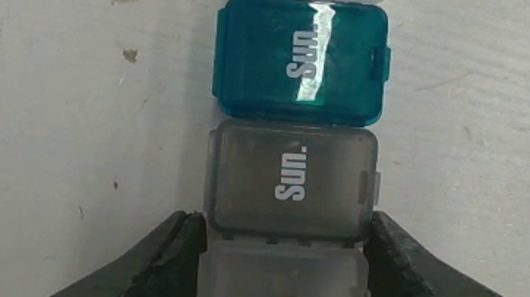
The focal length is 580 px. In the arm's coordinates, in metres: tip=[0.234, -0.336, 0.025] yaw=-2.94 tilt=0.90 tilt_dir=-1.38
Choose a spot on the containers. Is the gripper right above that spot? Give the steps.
Containers: pixel (302, 60)
Going straight down, the gripper lands at: (283, 225)
Offset right in the image ≈ 0.004 m
Offset up in the image ≈ 0.040 m
Image right, in the arm's axes = (cos(yaw), sin(yaw)) = (cos(-2.94), sin(-2.94)) = (-0.980, -0.200)
Image up, in the arm's axes = (-sin(yaw), cos(yaw)) = (0.200, -0.980)
Move = offset right * image right + offset up * image up = 0.004 * (-0.980, -0.200) + 0.040 * (0.200, -0.980) = (0.004, -0.040) m
New position = tip + move = (0.234, -0.336) + (0.004, -0.040) = (0.238, -0.376) m
Distance to move = sqrt(0.004^2 + (-0.040)^2) = 0.040 m
Lined up (within 0.02 m)? 0.040 >= 0.02, so no
